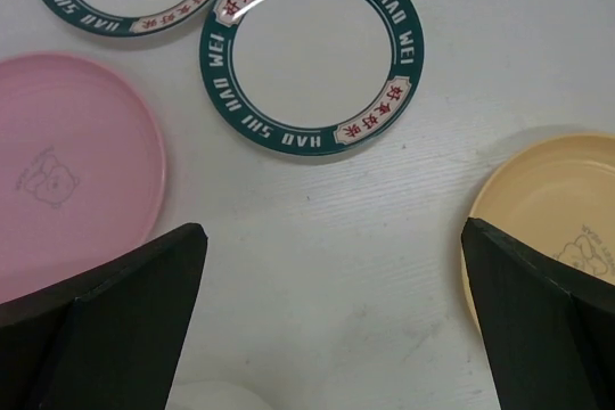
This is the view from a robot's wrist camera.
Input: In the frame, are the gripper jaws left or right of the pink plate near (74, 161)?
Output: Right.
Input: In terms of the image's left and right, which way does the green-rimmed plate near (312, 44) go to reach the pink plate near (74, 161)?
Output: Left.
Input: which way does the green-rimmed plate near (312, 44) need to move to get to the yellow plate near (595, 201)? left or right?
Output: Right.
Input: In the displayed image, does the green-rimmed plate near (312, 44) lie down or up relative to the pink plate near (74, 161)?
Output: Up.
